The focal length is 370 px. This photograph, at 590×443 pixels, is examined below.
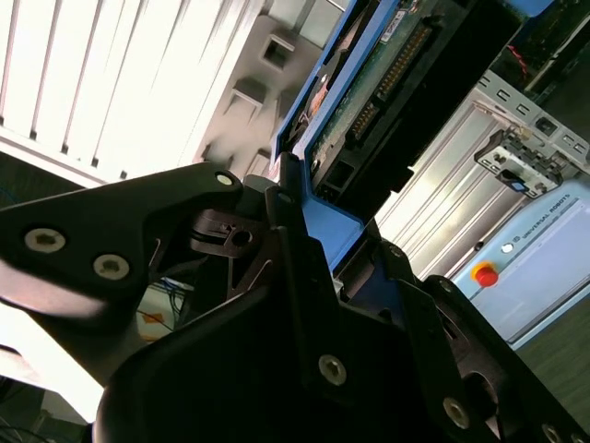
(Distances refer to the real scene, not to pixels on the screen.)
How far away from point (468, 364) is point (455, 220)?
484mm

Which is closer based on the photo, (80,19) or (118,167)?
(80,19)

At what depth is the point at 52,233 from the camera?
0.227 feet

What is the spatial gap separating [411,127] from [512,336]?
0.665 meters

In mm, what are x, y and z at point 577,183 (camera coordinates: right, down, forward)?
(370, -47, 471)

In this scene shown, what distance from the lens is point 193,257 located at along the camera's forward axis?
0.345 feet

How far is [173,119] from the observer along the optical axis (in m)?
0.463

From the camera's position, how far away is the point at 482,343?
102 mm

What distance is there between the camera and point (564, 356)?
204.1 centimetres

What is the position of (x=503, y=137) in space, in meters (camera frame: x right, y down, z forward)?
(0.199, -0.078, 0.344)

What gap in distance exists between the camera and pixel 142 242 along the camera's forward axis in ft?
0.252

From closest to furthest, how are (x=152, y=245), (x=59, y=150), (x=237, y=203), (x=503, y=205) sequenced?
(x=152, y=245) < (x=237, y=203) < (x=59, y=150) < (x=503, y=205)

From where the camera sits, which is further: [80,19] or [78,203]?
[80,19]

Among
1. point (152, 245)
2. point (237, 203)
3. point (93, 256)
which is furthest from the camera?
point (237, 203)

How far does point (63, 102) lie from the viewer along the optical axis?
0.450 metres

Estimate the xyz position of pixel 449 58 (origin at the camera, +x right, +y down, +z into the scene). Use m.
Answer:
(0.048, -0.049, 0.111)

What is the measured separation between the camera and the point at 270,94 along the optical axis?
44.1 cm

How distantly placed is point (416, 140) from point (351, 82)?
0.129 feet

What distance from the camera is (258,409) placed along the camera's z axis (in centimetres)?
6.2

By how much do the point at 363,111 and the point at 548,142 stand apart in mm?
264

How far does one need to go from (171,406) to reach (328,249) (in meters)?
0.092

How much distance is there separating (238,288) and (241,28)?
1.266ft

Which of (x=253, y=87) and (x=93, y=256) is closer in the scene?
(x=93, y=256)
